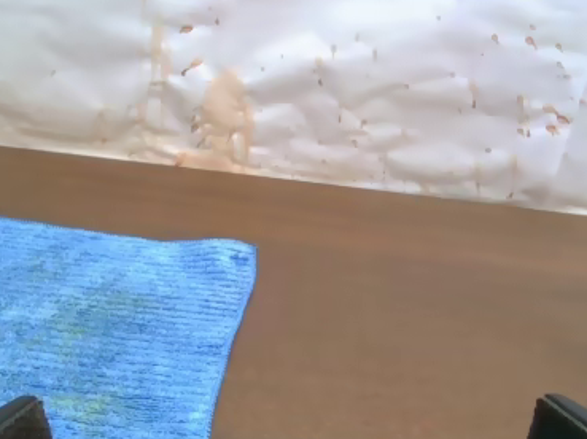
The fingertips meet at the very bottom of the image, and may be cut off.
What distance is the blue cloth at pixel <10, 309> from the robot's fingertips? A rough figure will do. 338 millimeters
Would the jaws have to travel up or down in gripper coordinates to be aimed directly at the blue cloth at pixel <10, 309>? down
